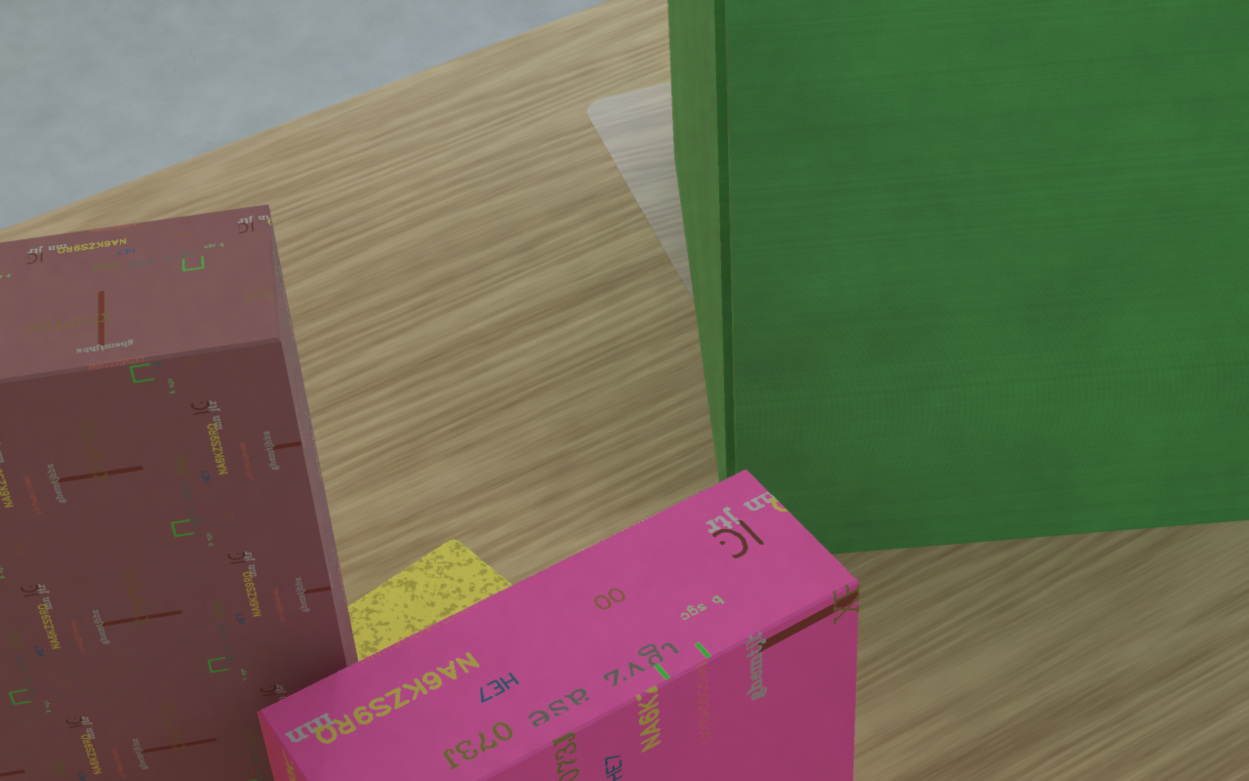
Point (784, 764) lies at roughly sixty-six centimetres from the camera.
Point (1225, 662) appears at a camera distance of eighty-six centimetres.
Point (700, 248) is at a depth of ninety-four centimetres.
The distance from point (700, 248) to point (638, 677) is thirty-six centimetres.
